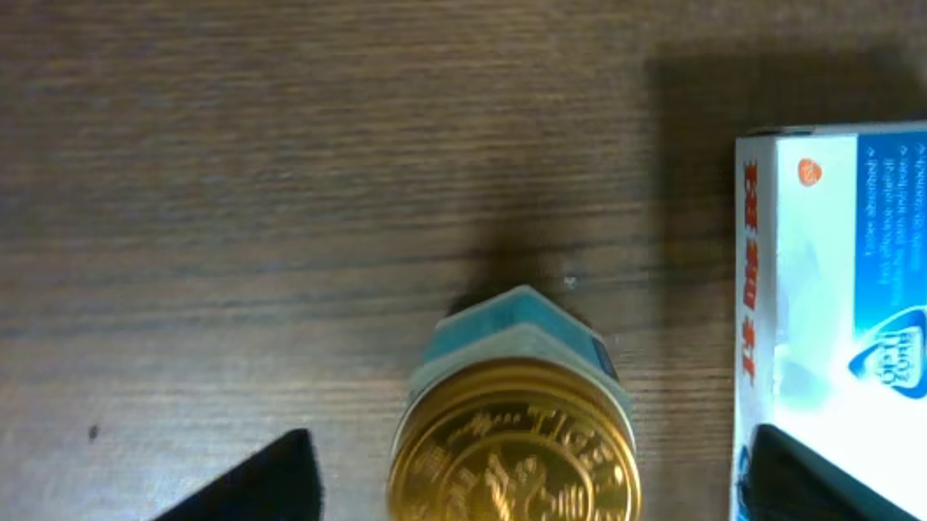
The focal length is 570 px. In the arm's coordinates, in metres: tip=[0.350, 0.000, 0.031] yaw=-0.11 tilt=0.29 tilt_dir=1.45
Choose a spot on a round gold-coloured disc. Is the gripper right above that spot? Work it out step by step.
Round gold-coloured disc: pixel (514, 490)
Spot straight below the gripper: (533, 458)
Error right in the image ~ -0.003 m
Error up in the image ~ 0.000 m
Image right, in the arm's axes = (cos(yaw), sin(yaw)) = (cos(-0.11), sin(-0.11)) = (0.994, -0.110)
Image up, in the arm's axes = (-sin(yaw), cos(yaw)) = (0.110, 0.994)
Move = error right * image right + error up * image up = -0.003 * (0.994, -0.110) + 0.000 * (0.110, 0.994) = (-0.003, 0.000) m
New position = tip + move = (0.350, 0.000) + (-0.003, 0.000) = (0.347, 0.000) m
Distance to move = sqrt((-0.003)**2 + 0.000**2) = 0.003 m
Lined up (within 0.02 m)? 0.003 < 0.02, so yes
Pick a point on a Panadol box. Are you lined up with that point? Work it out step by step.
Panadol box: pixel (884, 206)
Spot straight below the gripper: (533, 458)
Error right in the image ~ 0.064 m
Error up in the image ~ 0.041 m
Image right, in the arm's axes = (cos(yaw), sin(yaw)) = (cos(-0.11), sin(-0.11)) = (0.994, -0.110)
Image up, in the arm's axes = (-sin(yaw), cos(yaw)) = (0.110, 0.994)
Move = error right * image right + error up * image up = 0.064 * (0.994, -0.110) + 0.041 * (0.110, 0.994) = (0.068, 0.034) m
New position = tip + move = (0.350, 0.000) + (0.068, 0.034) = (0.418, 0.034) m
Distance to move = sqrt(0.068**2 + 0.034**2) = 0.076 m
Lined up (within 0.02 m)? 0.076 >= 0.02, so no
